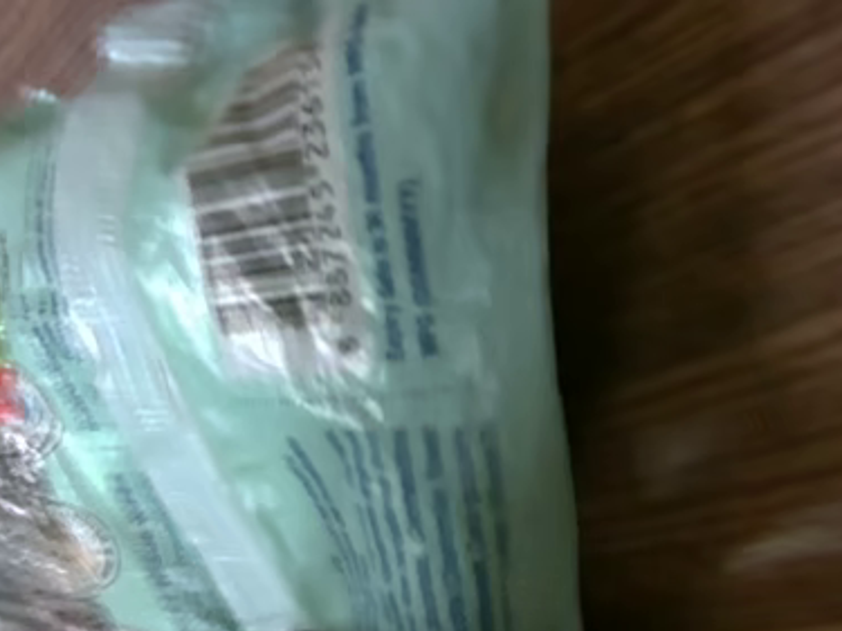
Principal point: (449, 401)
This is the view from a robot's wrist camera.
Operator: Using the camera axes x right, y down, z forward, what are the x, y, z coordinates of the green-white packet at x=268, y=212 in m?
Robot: [-0.016, -0.017, 0.065]
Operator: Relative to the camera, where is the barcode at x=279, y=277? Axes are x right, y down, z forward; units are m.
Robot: [-0.015, -0.011, 0.066]
